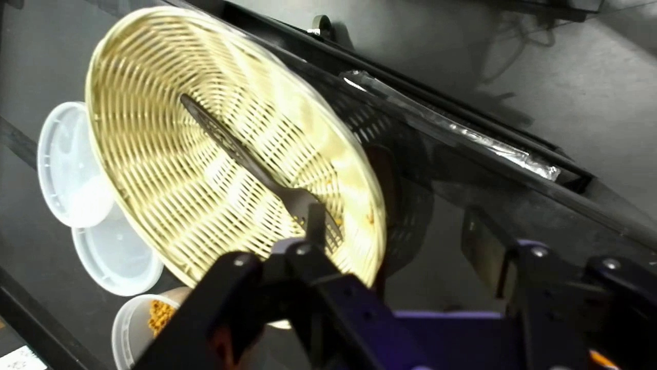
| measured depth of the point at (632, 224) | 19 centimetres |
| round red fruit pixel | can't see any round red fruit |
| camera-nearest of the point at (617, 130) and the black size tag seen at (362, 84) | not in view |
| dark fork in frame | yes |
